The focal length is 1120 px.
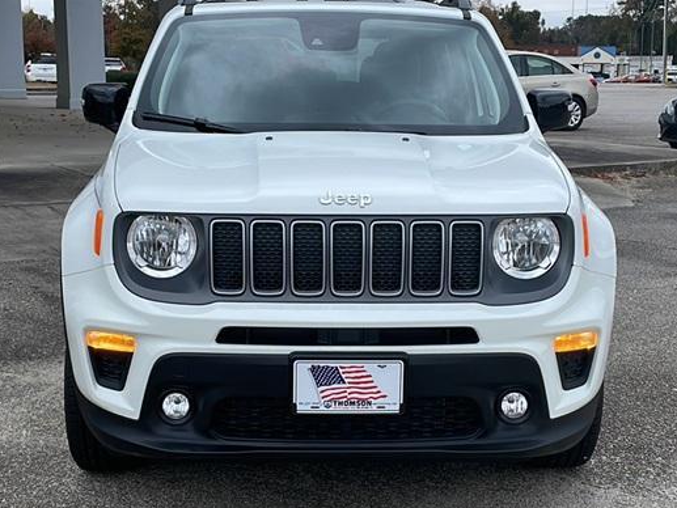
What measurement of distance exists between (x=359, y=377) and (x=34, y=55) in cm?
7428

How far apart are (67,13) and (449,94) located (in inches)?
858

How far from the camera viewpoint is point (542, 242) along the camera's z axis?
142 inches

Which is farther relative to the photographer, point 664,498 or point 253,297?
point 664,498

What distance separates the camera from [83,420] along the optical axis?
3903 mm

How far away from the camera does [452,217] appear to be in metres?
3.51

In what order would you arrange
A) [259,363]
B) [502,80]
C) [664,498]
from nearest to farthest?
1. [259,363]
2. [664,498]
3. [502,80]

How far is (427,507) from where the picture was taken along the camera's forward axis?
398 centimetres

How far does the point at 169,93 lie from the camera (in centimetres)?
468

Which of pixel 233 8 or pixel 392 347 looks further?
pixel 233 8

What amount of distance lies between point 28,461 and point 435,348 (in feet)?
6.04

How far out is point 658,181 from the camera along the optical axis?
13693mm

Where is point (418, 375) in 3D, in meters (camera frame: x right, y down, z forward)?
(0.24, 0.37, 3.38)

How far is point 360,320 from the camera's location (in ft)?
11.1

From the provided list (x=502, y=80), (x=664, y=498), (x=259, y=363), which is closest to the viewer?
(x=259, y=363)

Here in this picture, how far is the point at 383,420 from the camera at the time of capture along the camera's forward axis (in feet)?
11.4

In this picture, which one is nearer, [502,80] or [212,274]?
[212,274]

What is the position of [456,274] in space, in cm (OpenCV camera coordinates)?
(37, 6, 352)

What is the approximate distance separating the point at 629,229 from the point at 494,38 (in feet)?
17.8

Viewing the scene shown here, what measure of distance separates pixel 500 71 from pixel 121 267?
2.11 metres

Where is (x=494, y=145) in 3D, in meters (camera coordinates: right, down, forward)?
(0.59, -0.41, 4.24)

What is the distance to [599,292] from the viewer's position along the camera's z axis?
3688mm

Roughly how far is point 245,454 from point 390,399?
1.62ft
